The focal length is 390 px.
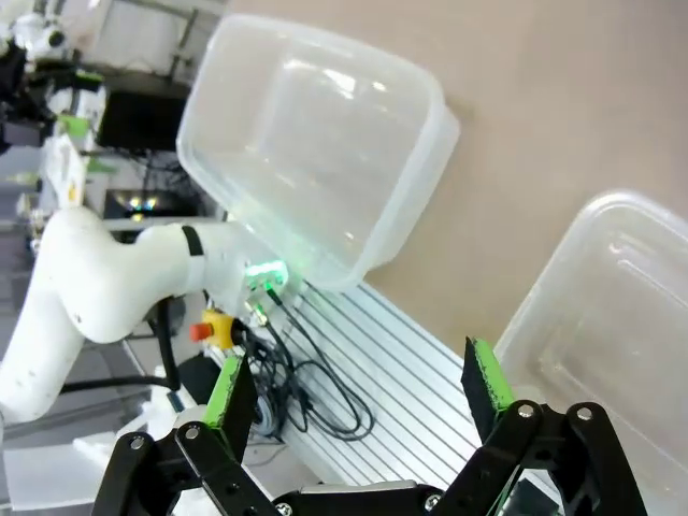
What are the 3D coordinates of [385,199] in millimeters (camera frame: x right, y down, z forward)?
(44, -70, 408)

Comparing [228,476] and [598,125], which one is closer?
[228,476]

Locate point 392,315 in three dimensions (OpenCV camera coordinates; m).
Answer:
(0.074, 0.075, 0.582)

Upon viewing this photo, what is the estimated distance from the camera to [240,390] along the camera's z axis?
124 mm

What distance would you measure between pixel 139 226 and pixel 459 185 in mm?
1753

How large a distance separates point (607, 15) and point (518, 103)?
0.13m

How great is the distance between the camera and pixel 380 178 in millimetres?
409

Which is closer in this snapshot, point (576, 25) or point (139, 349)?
point (576, 25)

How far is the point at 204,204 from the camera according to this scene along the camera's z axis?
6.830 ft

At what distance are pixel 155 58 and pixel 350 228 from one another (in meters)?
2.47

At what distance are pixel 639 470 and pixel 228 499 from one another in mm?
389

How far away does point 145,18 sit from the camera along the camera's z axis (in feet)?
6.16

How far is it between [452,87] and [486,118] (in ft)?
0.16

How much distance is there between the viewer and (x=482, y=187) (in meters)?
0.34

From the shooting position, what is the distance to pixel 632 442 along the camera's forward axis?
266mm

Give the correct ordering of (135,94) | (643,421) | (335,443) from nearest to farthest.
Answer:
(643,421), (335,443), (135,94)

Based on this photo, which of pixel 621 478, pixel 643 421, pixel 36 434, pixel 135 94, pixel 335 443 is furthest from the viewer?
pixel 36 434

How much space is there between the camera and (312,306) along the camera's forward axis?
2.220ft

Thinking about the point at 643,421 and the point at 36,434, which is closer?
the point at 643,421

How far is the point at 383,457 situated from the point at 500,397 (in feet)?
1.93

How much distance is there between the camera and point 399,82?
38.2 centimetres

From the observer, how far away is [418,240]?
1.280 feet

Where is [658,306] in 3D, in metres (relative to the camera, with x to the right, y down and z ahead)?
(0.265, 0.035, 0.252)
